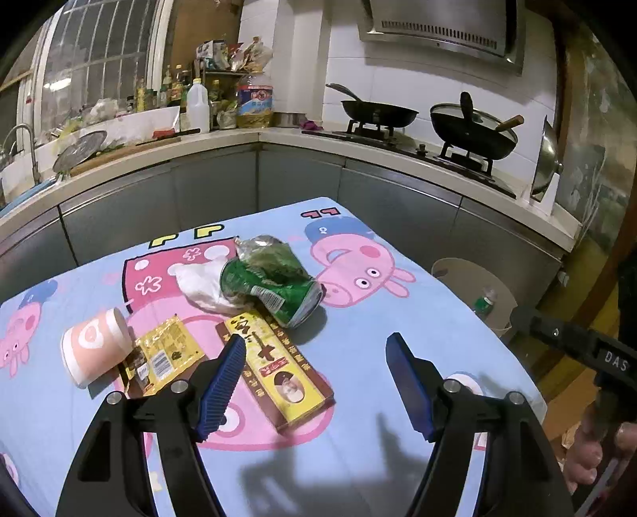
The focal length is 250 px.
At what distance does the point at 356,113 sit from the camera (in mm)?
744

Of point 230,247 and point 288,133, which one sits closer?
point 230,247

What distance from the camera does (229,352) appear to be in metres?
0.097

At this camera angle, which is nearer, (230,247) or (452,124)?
(230,247)

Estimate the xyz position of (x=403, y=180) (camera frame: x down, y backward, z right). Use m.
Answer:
(-0.262, -0.619, 0.249)

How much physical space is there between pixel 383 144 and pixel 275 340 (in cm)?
73.3

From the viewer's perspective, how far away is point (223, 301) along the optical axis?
0.828 ft

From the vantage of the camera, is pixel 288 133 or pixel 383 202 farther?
pixel 288 133

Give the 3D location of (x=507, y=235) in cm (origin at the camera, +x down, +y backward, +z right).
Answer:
(-10.3, -50.1, 51.5)

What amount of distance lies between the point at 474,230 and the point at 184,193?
0.883m

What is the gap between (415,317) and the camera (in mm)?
295

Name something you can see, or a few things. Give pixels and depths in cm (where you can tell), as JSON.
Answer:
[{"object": "crushed green can", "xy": [275, 290], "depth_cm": 21.7}, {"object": "pink cup", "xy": [95, 349]}, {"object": "Peppa Pig cloth", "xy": [375, 321], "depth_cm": 28.6}, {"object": "yellow sachet", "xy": [161, 353], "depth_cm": 20.3}, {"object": "yellow-and-brown box", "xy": [277, 368], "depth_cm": 20.1}, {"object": "white crumpled tissue", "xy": [203, 284], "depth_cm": 26.3}]

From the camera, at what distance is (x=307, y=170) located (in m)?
0.785

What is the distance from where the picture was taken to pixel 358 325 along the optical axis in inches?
10.98

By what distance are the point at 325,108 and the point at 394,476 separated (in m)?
1.452

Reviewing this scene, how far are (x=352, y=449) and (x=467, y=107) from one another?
670 millimetres

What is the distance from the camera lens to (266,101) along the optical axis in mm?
898

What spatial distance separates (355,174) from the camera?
0.697m
